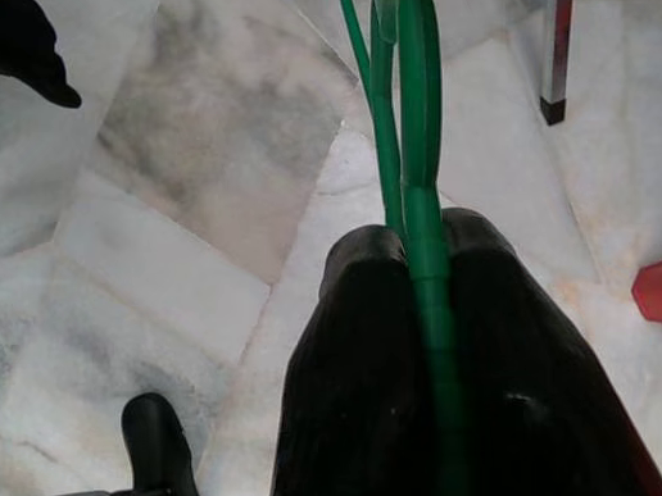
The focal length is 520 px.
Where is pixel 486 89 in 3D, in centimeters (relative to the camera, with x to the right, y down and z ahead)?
(20.4, -20.8, 66.8)

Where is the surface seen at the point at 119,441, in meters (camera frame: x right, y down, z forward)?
(-0.269, 0.246, 0.664)

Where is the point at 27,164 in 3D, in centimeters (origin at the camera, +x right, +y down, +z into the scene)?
(-42.2, -11.6, 71.7)

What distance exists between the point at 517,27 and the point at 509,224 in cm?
26.5

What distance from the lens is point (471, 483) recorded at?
2.46 inches

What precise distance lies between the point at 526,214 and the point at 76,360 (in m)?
0.611

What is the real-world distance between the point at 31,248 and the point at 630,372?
0.787m

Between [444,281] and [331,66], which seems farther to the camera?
[331,66]

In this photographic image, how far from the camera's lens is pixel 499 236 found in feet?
0.267

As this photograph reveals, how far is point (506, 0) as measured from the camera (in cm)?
67.7

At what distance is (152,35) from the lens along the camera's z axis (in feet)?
2.363

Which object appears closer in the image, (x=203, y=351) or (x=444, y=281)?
(x=444, y=281)

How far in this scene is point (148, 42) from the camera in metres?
0.719

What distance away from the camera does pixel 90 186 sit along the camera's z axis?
70.4cm

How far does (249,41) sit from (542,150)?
418mm

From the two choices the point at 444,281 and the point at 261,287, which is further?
the point at 261,287

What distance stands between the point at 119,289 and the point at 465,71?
0.538m

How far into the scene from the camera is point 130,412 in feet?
2.090

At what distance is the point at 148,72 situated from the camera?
0.715m

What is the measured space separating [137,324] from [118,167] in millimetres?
215

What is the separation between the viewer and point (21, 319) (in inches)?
27.30
